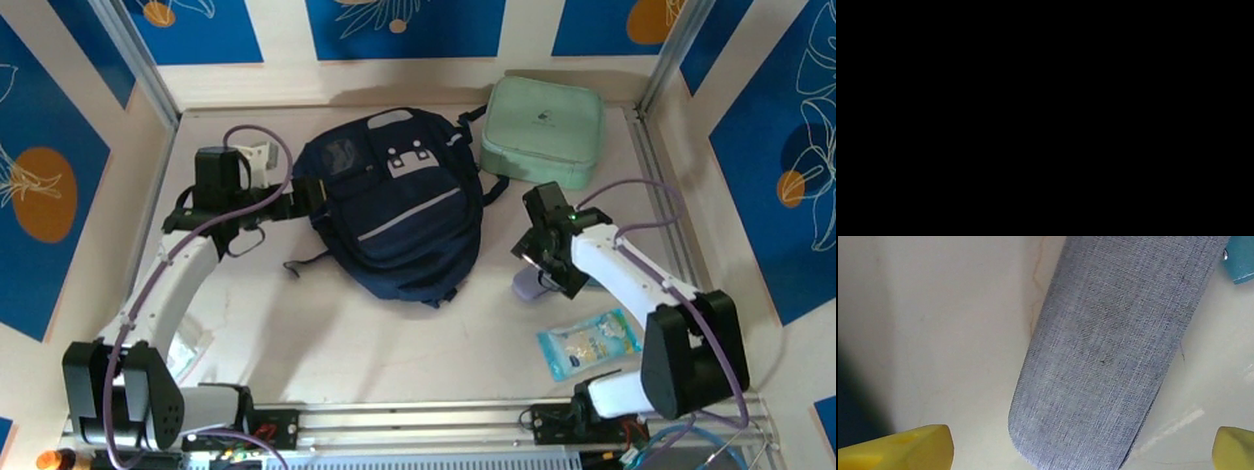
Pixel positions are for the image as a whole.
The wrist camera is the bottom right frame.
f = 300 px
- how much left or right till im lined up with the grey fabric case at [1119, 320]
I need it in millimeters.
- right 14 millimeters
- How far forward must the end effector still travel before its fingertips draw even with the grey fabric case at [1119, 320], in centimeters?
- ~4.3 centimeters
